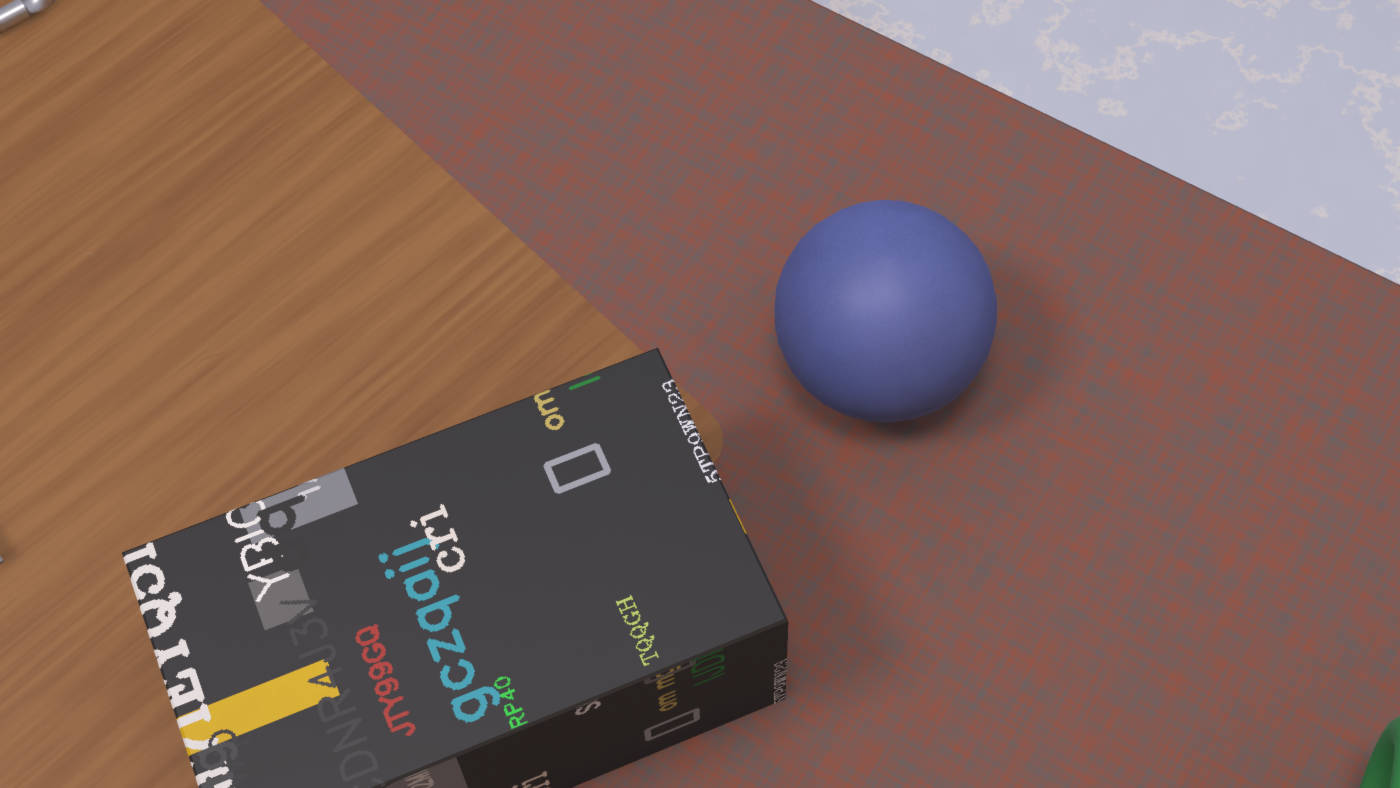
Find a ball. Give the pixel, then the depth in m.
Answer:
(885,311), 0.621 m

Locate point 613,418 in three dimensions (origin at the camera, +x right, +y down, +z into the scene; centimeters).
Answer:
(-2.4, 0.7, 60.7)

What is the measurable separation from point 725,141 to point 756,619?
20.5cm

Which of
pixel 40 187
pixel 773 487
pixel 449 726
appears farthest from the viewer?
pixel 40 187

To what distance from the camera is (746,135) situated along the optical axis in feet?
2.38

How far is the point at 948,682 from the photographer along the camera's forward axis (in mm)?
635

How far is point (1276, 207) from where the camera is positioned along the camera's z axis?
66.80 inches

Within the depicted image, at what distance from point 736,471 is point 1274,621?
0.17 m

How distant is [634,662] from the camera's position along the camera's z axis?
0.57m

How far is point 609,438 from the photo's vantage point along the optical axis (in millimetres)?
604

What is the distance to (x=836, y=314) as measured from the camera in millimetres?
626

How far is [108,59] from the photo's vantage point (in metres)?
0.74

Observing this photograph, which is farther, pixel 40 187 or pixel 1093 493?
pixel 40 187

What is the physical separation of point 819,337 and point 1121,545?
0.11 m

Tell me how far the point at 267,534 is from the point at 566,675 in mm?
92

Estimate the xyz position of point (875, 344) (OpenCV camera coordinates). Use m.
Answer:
(0.050, -0.014, 0.623)

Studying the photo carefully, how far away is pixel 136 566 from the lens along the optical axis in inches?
23.21

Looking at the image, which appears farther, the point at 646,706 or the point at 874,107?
the point at 874,107
